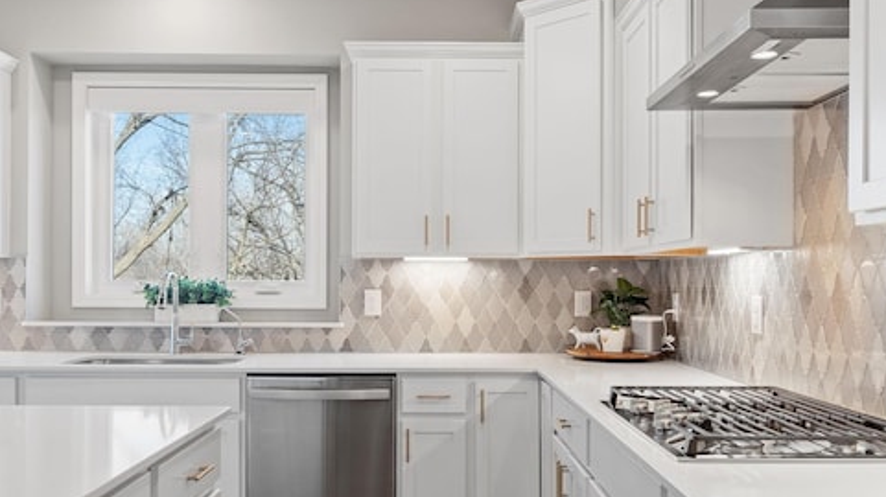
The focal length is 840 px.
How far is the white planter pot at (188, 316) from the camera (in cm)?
394.3
